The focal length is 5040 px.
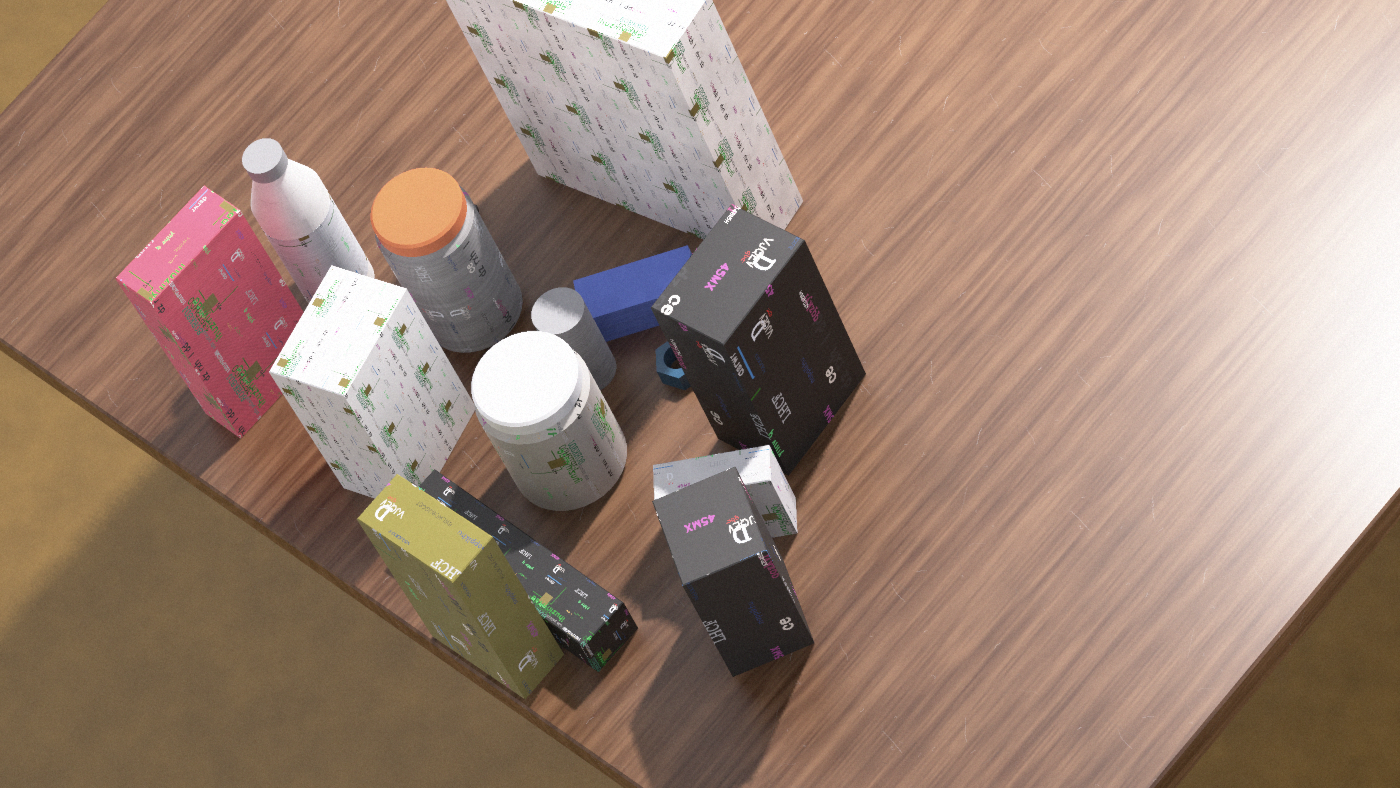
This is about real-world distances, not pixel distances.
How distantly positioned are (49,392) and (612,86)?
1.486m

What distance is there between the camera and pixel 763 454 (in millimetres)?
3445

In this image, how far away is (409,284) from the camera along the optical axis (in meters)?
3.576

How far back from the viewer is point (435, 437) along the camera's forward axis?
358.1 centimetres

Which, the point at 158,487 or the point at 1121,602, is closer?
the point at 1121,602

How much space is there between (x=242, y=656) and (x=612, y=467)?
46.24 inches

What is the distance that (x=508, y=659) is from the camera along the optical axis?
3441 millimetres

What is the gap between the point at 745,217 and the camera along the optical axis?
342.6 cm

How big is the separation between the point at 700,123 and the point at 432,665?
1207 mm

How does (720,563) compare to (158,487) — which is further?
(158,487)

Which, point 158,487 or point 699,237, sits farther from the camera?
point 158,487

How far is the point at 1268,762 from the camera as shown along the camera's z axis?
4.301 meters

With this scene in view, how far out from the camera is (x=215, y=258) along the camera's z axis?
139.36 inches

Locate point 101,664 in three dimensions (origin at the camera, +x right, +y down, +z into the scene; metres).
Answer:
(-0.555, 0.251, 4.676)

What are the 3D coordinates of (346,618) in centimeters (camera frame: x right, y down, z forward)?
(-32.5, 20.6, 463.0)

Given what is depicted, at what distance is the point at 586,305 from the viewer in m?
3.602

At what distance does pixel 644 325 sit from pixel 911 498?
0.257 meters
